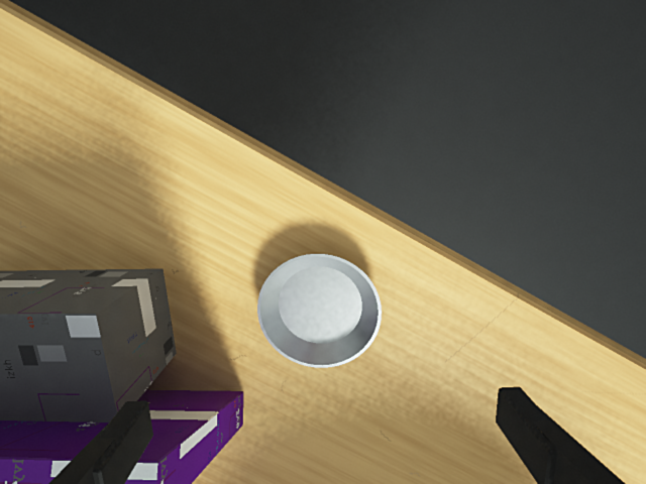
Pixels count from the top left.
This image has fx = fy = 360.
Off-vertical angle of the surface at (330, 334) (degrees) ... 90 deg
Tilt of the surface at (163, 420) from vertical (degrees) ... 25 deg
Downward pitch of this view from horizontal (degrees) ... 75 deg
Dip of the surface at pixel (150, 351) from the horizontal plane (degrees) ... 90 deg
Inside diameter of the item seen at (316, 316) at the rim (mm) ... 59 mm
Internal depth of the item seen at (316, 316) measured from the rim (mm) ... 8 mm
